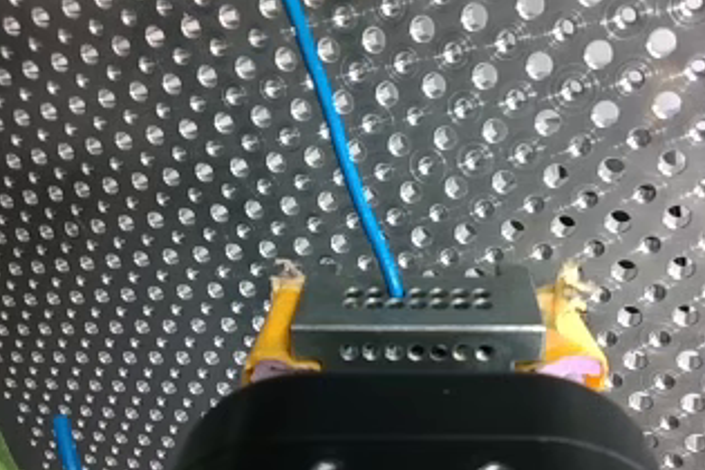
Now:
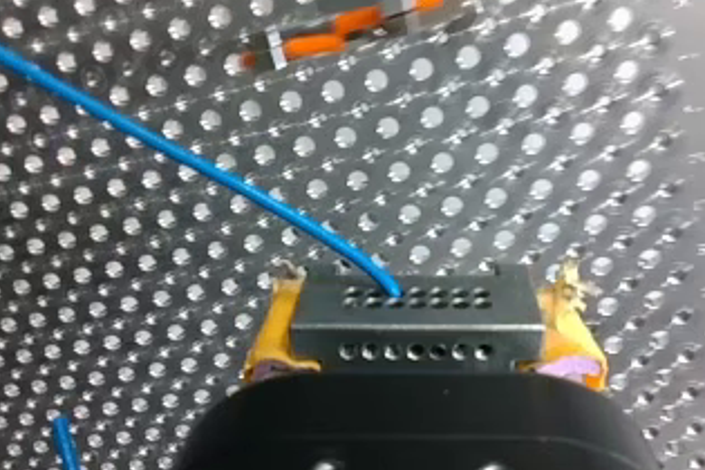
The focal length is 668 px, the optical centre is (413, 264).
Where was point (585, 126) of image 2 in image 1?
out of view
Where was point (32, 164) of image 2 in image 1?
[592, 53]
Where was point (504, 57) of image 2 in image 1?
out of view
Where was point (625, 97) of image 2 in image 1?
out of view
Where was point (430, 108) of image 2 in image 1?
out of view
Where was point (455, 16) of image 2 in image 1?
out of view
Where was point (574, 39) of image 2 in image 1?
out of view
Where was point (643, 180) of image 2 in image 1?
out of view
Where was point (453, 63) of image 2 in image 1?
out of view
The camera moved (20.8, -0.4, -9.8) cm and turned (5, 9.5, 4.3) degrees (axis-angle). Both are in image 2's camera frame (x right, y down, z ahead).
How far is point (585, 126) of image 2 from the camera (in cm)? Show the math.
In image 1: out of view, so can't triangulate
Depth by eye ≈ 28.1 cm
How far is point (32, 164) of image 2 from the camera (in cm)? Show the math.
In image 1: (592, 53)
Lens distortion: small
Without the rotation = (592, 53) rotated by (-5, -9.5, -4.3) degrees = (461, 112)
Shift in x = 461 − 32 = 429 px
Pixels from centre = 461 − 413 = 48 px
Depth = (focal length × move right − pixels from centre × move ahead) / shift = (668 × 20.8 − 48 × (-9.8)) / 429 = (13894.4 − (-470.4)) / 429 = 14364.8 / 429 = 33.5 cm
